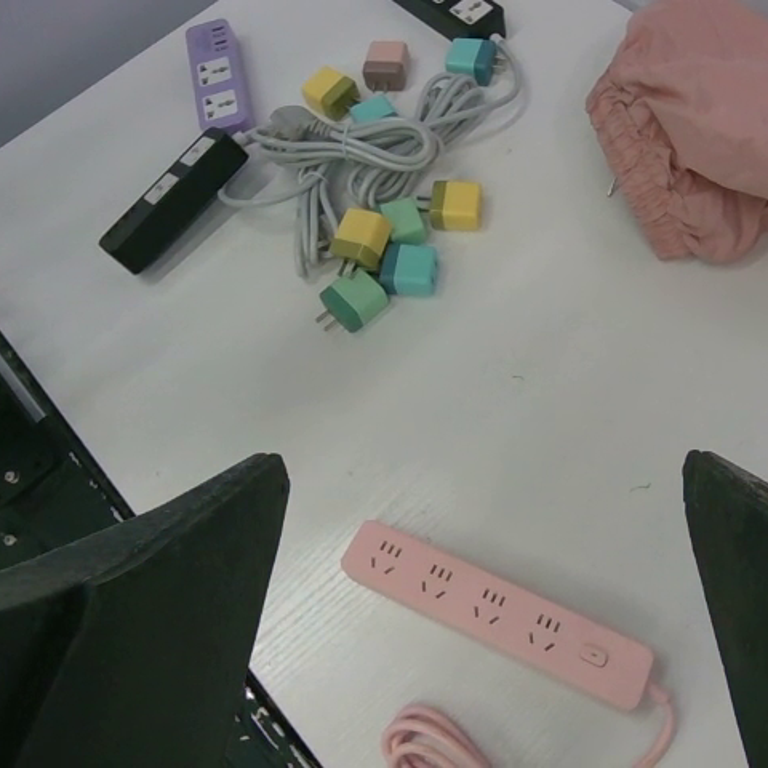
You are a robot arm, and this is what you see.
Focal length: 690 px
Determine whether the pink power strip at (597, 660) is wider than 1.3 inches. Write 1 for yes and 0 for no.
1
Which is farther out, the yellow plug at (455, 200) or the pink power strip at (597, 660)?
That would be the yellow plug.
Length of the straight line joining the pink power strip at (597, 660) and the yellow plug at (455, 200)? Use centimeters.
I'd say 40.3 centimeters.
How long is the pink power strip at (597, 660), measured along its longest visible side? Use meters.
0.228 meters, roughly.
